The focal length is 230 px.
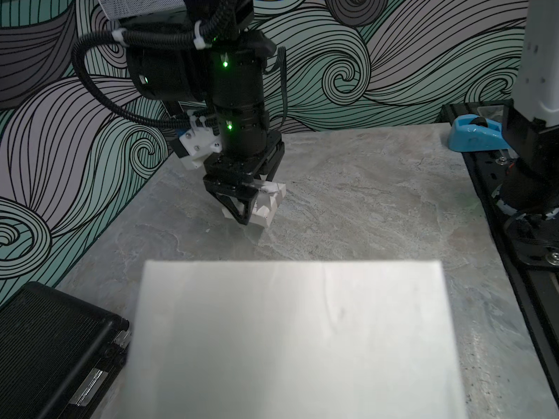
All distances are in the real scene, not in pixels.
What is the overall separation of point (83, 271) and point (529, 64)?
0.696m

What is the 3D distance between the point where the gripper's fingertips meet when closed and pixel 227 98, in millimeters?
221

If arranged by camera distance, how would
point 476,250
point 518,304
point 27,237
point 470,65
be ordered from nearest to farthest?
point 518,304, point 476,250, point 27,237, point 470,65

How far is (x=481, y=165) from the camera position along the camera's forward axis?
38.2cm

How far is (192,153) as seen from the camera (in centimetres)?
32.7

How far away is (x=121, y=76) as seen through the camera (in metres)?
0.602

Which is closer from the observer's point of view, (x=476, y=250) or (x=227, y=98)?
(x=227, y=98)

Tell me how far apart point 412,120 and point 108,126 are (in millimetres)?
743

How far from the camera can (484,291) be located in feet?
0.879

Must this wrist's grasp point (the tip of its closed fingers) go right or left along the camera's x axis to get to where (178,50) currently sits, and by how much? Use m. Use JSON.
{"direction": "left", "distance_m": 0.096}

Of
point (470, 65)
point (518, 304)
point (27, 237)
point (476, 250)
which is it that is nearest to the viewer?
point (518, 304)

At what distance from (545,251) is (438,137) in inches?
11.01

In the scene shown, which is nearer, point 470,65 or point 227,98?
point 227,98

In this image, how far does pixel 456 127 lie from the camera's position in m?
0.418

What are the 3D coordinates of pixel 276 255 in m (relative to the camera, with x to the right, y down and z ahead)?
(-0.003, 0.070, 0.378)

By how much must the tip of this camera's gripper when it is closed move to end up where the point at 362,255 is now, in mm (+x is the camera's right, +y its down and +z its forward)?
(117, 12, 246)

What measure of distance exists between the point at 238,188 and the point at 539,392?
1.174 ft

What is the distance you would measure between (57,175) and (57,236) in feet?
0.368

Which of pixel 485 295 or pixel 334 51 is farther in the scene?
pixel 334 51

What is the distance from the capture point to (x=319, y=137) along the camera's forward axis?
575 millimetres

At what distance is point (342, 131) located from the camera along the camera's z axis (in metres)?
0.569

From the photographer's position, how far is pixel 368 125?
0.628 meters

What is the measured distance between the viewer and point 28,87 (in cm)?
44.5

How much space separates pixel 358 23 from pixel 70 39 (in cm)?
58.4

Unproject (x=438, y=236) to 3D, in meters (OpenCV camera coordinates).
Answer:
(0.233, 0.037, 0.330)

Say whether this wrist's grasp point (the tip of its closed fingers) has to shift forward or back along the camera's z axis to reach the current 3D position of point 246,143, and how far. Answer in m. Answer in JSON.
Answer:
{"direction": "forward", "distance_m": 0.178}

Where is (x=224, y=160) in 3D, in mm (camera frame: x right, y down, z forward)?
(-65, -56, 291)
